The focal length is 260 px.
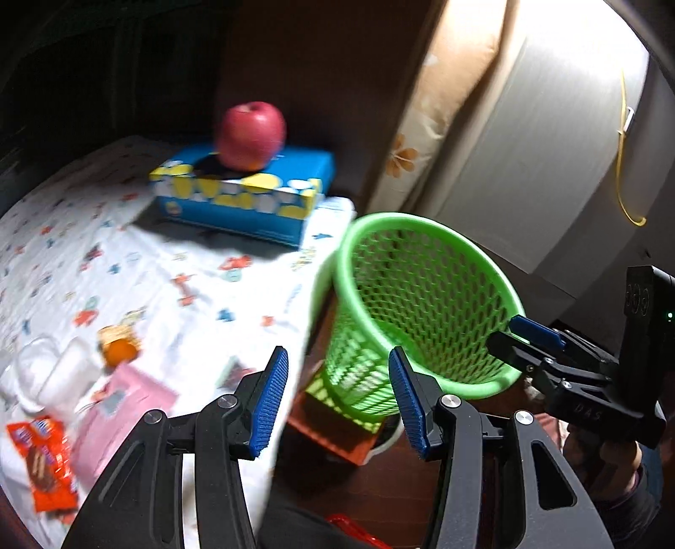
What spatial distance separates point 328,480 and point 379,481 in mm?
160

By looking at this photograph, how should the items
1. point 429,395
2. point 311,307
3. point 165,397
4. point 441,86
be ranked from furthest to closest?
point 441,86 → point 311,307 → point 165,397 → point 429,395

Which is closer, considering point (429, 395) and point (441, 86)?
point (429, 395)

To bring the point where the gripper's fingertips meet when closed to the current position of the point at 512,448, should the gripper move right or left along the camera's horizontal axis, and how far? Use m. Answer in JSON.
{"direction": "right", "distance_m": 0.053}

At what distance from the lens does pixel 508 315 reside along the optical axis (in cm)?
30.6

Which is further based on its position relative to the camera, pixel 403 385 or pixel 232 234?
pixel 232 234

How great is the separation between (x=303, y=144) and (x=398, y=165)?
369 mm

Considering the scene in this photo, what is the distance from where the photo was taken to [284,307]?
263 mm

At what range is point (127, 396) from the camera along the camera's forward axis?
14.3 cm

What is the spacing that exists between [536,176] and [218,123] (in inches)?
27.48

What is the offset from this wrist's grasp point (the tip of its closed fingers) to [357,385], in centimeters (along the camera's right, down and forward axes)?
(2.6, 9.1, 18.5)

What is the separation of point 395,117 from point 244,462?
1.445ft

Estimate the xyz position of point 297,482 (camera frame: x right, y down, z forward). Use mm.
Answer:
(-111, 554, 578)

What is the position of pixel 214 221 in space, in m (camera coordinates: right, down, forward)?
(-0.160, -0.085, 0.306)

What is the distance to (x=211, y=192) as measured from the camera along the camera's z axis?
263 mm

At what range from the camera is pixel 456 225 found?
62.7 cm

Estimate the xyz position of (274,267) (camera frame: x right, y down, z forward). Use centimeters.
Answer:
(-7.3, -2.3, 30.0)

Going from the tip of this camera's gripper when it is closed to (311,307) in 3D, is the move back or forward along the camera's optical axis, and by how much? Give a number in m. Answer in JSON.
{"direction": "forward", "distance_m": 0.139}

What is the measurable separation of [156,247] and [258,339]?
0.198 metres

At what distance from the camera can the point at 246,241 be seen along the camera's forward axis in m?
0.317

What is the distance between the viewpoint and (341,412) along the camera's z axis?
0.396 metres

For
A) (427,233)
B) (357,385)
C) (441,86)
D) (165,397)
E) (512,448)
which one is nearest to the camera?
(512,448)

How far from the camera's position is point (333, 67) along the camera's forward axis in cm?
26.7

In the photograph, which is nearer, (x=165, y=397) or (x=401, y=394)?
(x=401, y=394)

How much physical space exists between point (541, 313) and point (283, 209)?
0.964 metres

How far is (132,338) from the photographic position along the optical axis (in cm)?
18.7

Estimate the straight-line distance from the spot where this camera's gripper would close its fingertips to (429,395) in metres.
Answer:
0.059
